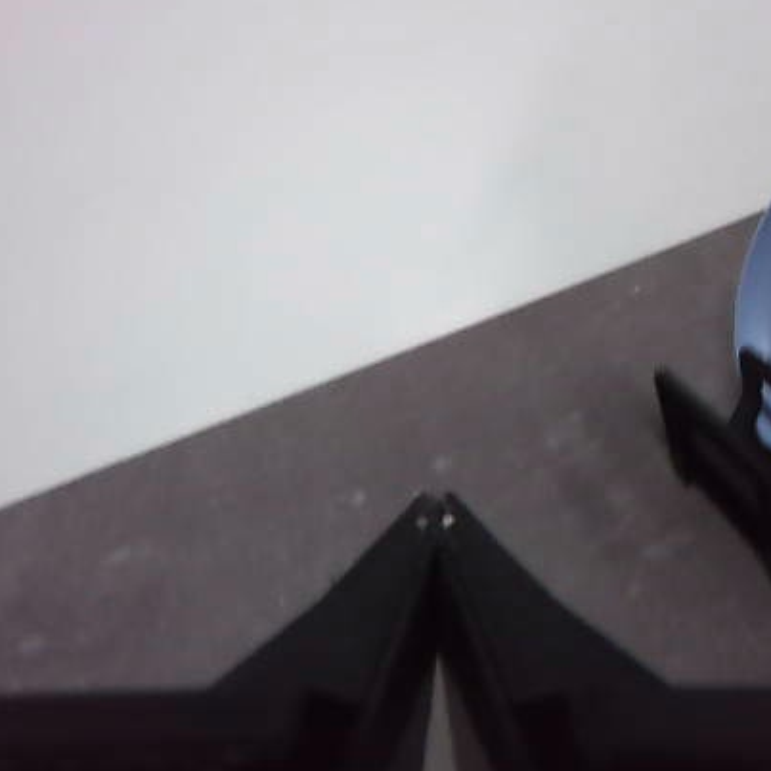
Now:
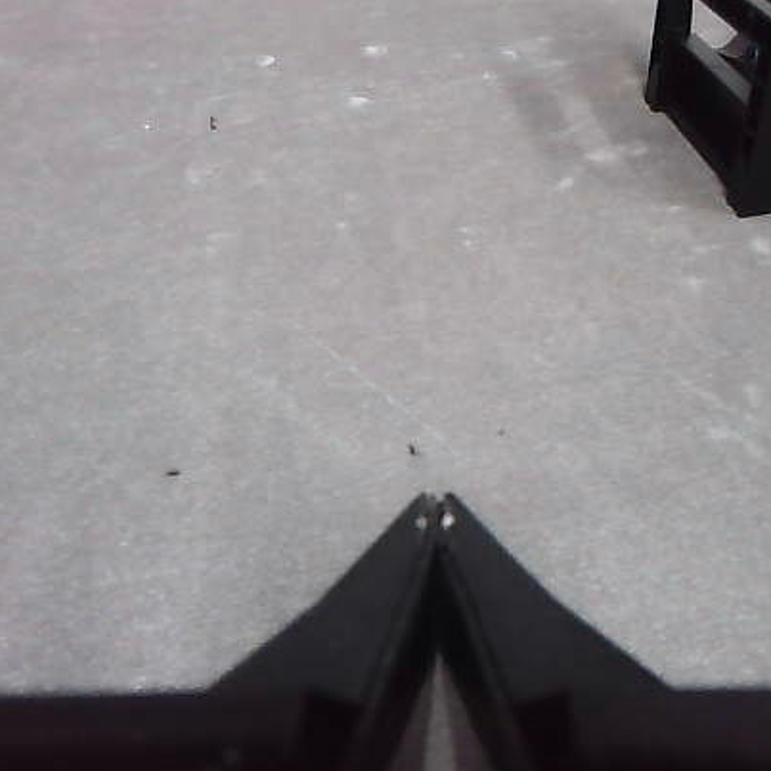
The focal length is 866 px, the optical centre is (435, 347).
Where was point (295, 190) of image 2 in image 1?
hidden
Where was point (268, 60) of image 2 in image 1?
[359, 496]
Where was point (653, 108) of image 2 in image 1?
[685, 480]
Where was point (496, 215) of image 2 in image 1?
hidden
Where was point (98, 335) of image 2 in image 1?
out of view
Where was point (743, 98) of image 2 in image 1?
[756, 505]
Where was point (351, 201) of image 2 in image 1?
hidden
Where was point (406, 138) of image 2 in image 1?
hidden
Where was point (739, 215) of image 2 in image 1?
out of view
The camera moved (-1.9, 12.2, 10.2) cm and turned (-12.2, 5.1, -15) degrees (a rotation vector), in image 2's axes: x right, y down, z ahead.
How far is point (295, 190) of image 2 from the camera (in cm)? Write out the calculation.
In image 1: hidden, so can't triangulate
Estimated depth ≈ 39.4 cm
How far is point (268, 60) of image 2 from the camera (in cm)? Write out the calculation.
In image 1: (359, 496)
Lens distortion: small
Without the rotation = (359, 496) rotated by (12.2, -5.1, 15) degrees = (270, 278)
Disparity in y = 278 - 60 = 218 px
Pixels from centre = 278 - 347 = -69 px
Depth = (focal length * move down - pixels from centre * move ahead) / disparity = (866 * 12.2 - (-69) * 10.2) / 218 = (10565.2 - (-703.8)) / 218 = 11269 / 218 = 51.7 cm
